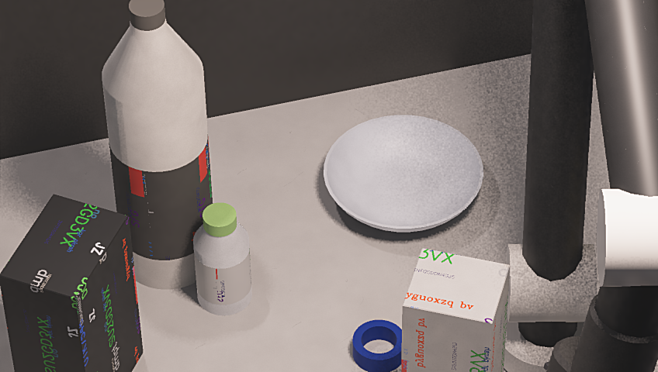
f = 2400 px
How far back from the lens is the bowl seen at (403,173)?
a) 1.37 m
b) 0.81 m
c) 2.31 m
d) 3.88 m
c)
Is the gap between the camera and the surface at (112,13) smaller than 1.5 m?
a) No
b) Yes
a)
The surface at (82,350) and the surface at (220,118): which is further from the camera?
a) the surface at (82,350)
b) the surface at (220,118)
b)
Work out how far the bottle seen at (222,261) is from the camera's viewpoint.
a) 2.13 m
b) 3.21 m
a)
Estimate depth: the surface at (441,149).
a) 5.77 m
b) 2.31 m
c) 3.65 m
b)
What's the z-distance of the surface at (365,214) from the camera?
a) 4.40 m
b) 2.26 m
b)
Range to the surface at (188,207)?
a) 5.61 m
b) 3.47 m
c) 2.14 m
c)
Determine whether the surface at (33,370) is located at a distance greater than 1 m from the camera.
a) Yes
b) No
a)
